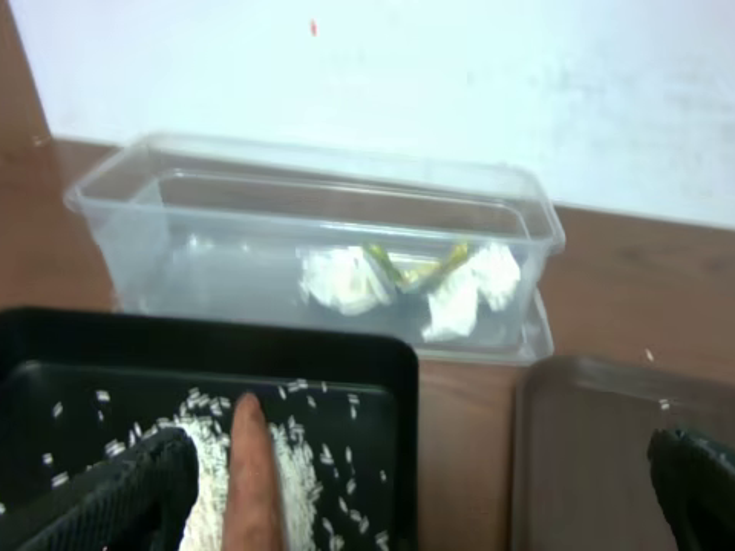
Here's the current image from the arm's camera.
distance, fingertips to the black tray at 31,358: 336 mm
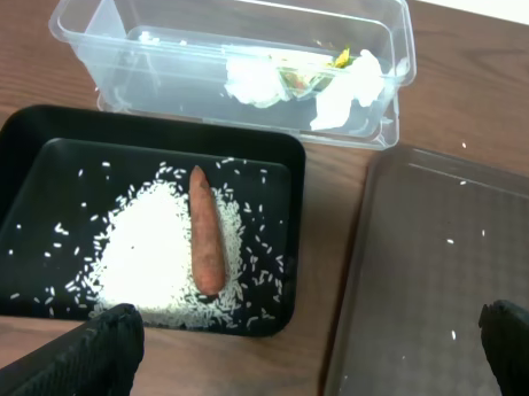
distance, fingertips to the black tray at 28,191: 357 mm
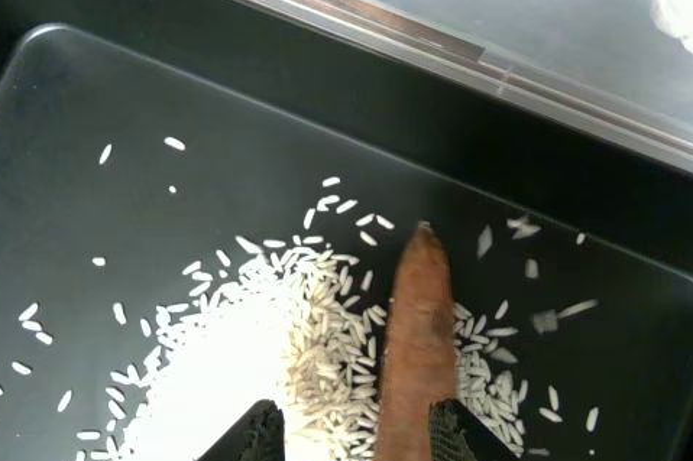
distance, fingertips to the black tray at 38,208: 127 mm
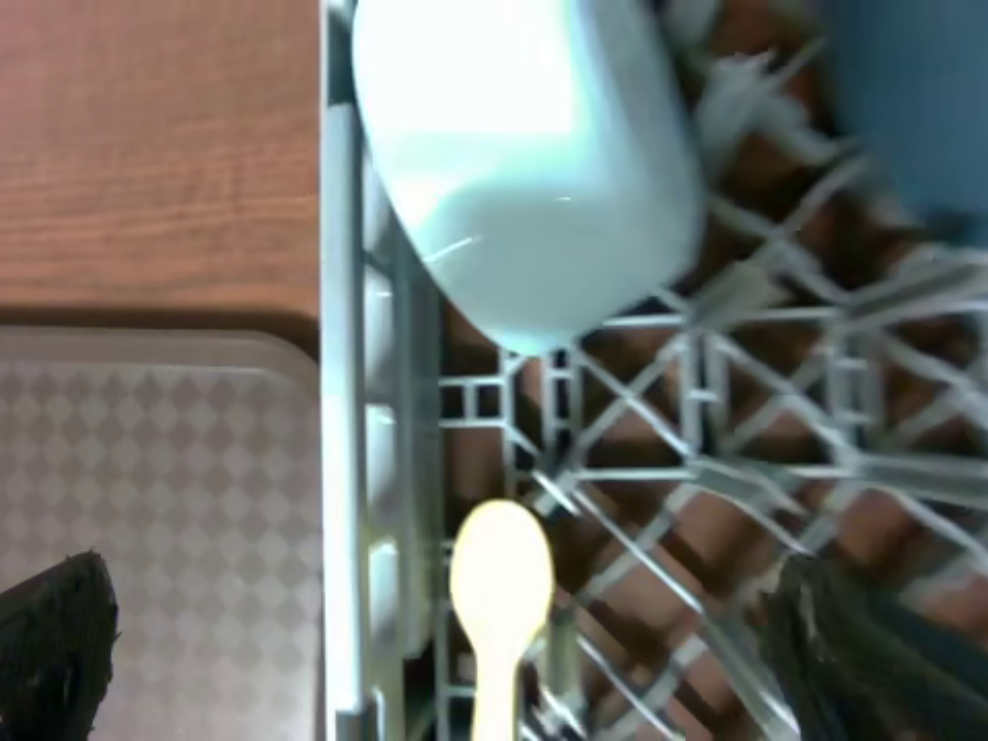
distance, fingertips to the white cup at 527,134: 102 mm
